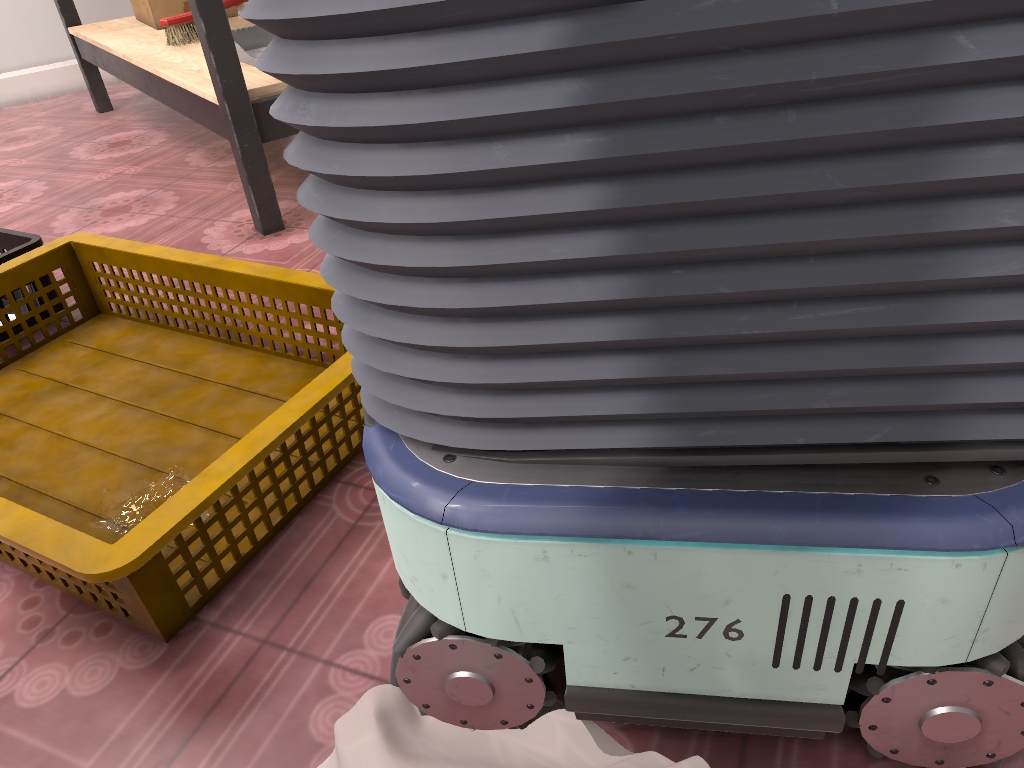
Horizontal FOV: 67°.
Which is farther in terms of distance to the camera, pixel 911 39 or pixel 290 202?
pixel 290 202

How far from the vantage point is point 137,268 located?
1.111m

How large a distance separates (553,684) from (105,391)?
0.743 metres

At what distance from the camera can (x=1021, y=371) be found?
39.1cm

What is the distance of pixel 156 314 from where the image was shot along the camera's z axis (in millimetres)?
1151

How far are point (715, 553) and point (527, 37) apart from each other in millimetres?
279

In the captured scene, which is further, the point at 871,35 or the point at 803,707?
the point at 803,707

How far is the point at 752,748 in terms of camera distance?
0.554 meters

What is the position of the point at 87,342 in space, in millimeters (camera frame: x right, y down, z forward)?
(-630, -62, 1141)

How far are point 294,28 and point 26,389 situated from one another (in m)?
0.903

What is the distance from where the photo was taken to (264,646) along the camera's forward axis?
2.183 ft

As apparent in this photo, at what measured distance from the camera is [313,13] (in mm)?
341

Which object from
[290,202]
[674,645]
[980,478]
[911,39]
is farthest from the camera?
[290,202]

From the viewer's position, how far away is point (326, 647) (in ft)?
2.162

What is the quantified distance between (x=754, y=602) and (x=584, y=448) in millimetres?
131

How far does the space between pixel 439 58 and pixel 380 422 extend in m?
0.240

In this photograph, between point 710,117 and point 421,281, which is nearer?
point 710,117

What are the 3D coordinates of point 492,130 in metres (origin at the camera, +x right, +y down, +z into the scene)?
(-0.009, -0.118, 0.357)

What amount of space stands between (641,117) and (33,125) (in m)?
2.572

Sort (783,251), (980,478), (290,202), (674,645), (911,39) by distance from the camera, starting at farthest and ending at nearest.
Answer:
(290,202) → (674,645) → (980,478) → (783,251) → (911,39)

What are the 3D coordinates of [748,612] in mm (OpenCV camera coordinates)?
(137, 132, 446)

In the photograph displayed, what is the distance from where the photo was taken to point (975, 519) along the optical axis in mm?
394

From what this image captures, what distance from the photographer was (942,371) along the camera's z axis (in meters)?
0.397
